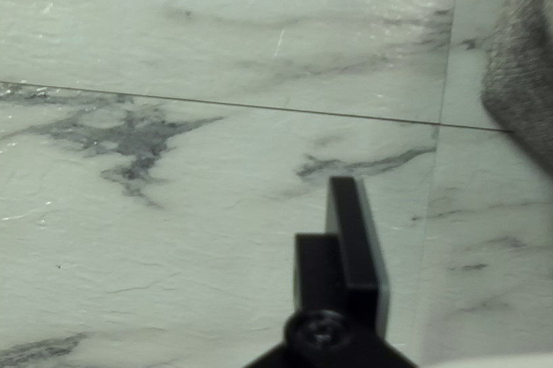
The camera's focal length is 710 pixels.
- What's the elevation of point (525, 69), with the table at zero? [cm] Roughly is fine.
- 4 cm
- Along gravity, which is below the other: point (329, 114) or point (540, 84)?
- point (329, 114)
